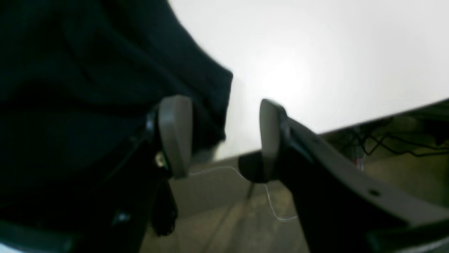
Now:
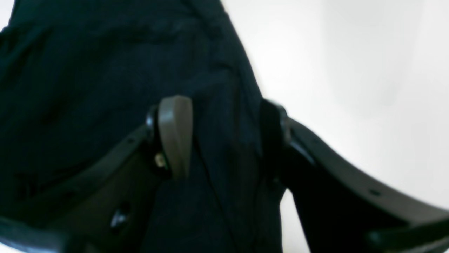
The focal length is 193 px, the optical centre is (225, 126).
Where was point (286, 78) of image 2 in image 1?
out of view
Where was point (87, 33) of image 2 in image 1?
out of view
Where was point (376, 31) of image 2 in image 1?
out of view
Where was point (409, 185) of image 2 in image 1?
out of view
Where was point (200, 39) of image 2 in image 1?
out of view
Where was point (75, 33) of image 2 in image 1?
out of view
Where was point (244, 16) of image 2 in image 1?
out of view
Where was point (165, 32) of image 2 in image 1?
out of view
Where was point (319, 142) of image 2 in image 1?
on the gripper
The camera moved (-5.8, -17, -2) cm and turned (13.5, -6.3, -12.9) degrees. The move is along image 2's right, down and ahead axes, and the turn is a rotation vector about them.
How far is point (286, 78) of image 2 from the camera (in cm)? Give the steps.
Match in image 1: out of view, so can't triangulate
Depth: about 19.2 cm
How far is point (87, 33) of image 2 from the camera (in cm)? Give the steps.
Match in image 1: out of view, so can't triangulate
Depth: about 15.2 cm
